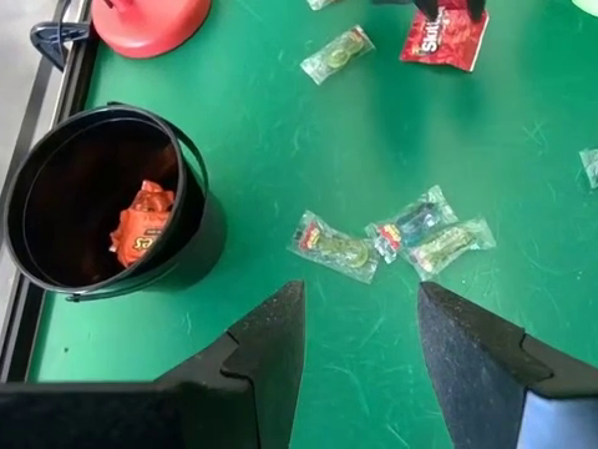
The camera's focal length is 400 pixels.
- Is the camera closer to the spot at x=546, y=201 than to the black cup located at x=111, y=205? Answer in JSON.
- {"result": true}
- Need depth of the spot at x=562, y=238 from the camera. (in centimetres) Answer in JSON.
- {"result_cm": 31.7}
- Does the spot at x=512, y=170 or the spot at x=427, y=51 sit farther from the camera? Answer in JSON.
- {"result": "spot at x=427, y=51"}
